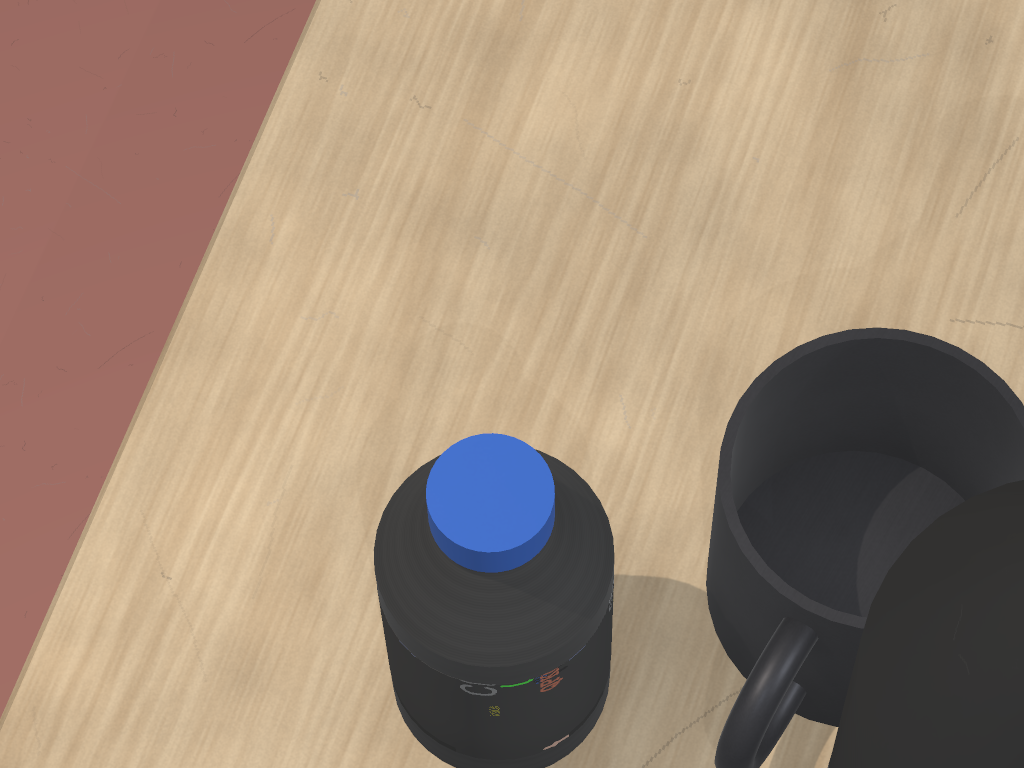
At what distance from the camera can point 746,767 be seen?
2.517ft

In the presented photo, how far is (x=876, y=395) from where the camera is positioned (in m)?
0.815

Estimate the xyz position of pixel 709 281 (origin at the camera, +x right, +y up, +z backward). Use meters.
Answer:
(0.056, 0.029, -0.876)

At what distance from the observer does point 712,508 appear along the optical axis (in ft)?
2.779

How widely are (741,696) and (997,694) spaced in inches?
8.54

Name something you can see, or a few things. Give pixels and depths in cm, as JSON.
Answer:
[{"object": "mug", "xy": [838, 508], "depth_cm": 84.2}]

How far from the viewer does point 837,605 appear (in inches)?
32.69

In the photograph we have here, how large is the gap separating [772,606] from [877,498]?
0.088 metres

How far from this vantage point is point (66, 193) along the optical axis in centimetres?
169.3

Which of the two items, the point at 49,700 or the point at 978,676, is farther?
the point at 49,700

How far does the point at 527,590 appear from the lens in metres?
0.726

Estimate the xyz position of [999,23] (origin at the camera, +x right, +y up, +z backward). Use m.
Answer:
(0.145, 0.107, -0.910)

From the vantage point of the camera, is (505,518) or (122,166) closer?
(505,518)

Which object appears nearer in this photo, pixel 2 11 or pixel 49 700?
pixel 49 700

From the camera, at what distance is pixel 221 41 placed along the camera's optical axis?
173.2 centimetres

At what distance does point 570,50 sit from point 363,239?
0.087 m

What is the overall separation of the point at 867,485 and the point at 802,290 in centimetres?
6.4

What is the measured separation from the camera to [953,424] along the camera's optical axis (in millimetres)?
813
